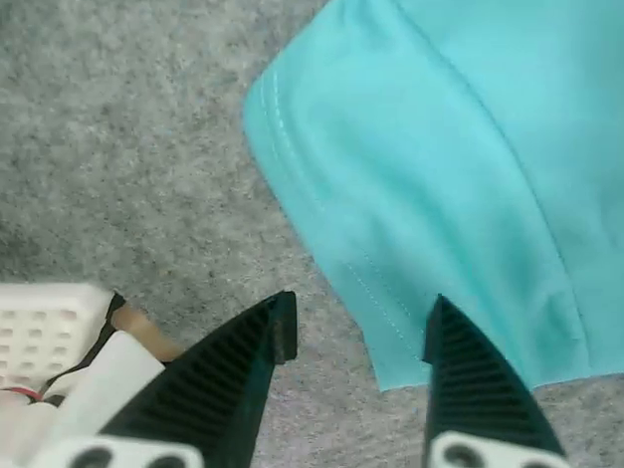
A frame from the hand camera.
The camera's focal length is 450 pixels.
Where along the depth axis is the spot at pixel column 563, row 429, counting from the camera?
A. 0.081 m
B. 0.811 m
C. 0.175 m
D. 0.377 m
C. 0.175 m

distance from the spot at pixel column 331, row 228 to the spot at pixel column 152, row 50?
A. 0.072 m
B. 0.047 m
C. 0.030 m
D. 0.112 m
A. 0.072 m

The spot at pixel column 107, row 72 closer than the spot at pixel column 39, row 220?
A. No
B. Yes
B. Yes

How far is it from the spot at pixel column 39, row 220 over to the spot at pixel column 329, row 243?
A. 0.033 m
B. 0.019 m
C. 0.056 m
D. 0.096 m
D. 0.096 m

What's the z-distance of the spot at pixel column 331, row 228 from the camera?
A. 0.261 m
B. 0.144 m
B. 0.144 m

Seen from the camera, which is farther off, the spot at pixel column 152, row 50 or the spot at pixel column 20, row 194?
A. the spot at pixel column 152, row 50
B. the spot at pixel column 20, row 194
B. the spot at pixel column 20, row 194

